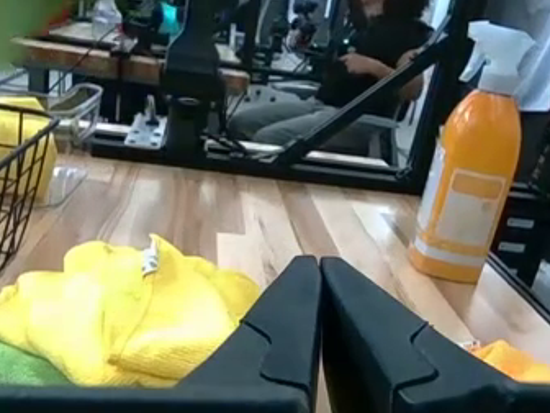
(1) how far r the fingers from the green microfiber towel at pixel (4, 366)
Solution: 25.5 cm
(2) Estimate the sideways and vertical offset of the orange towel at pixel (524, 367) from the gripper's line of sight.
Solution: 16.2 cm to the right, 18.5 cm down
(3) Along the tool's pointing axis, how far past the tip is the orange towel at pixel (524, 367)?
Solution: 20.6 cm
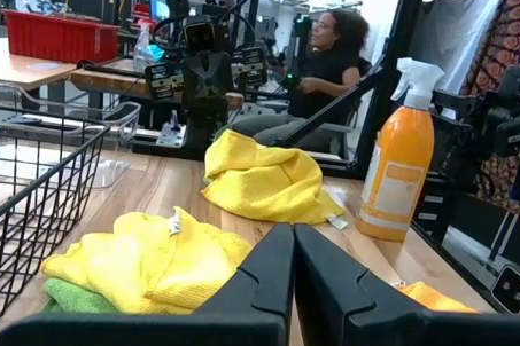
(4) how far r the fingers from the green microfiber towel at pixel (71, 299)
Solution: 25.6 cm
